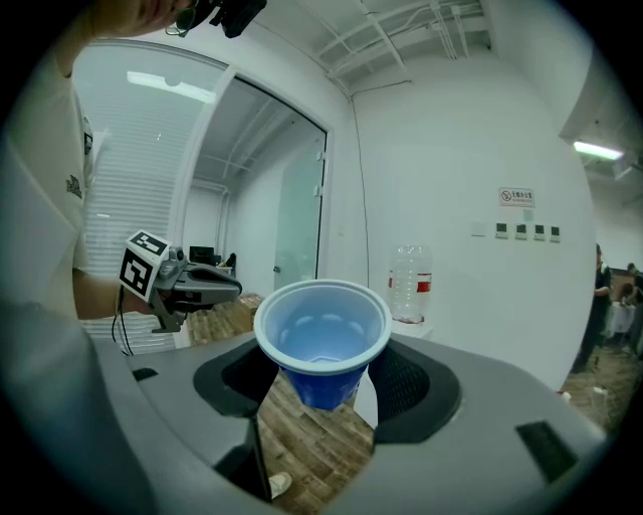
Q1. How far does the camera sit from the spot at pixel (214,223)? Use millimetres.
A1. About 3502 millimetres from the camera.

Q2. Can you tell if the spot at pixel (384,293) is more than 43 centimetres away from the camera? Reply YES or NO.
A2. YES

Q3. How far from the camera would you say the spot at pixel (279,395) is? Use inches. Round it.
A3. About 40 inches from the camera.

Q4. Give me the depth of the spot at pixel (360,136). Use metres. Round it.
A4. Its depth is about 1.20 metres.

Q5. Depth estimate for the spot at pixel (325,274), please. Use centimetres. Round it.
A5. About 119 centimetres from the camera.

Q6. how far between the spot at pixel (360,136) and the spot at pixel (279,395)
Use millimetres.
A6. roughly 2458 millimetres

